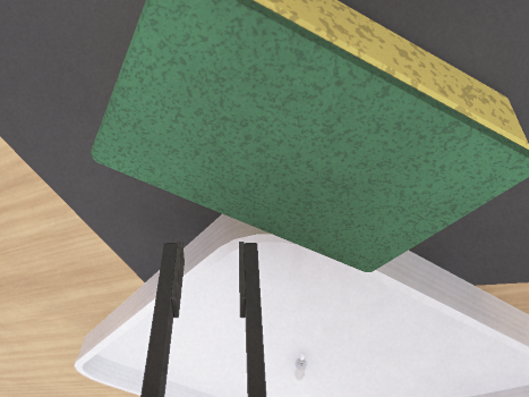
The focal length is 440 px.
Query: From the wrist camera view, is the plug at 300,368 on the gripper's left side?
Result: No.
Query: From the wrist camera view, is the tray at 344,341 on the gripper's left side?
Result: No.
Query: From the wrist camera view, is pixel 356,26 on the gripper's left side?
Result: No.
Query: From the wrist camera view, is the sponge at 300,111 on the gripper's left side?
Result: No.
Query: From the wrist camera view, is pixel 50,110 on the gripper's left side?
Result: Yes.
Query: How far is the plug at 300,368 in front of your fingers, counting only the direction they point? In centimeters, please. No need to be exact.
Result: Approximately 5 centimeters.
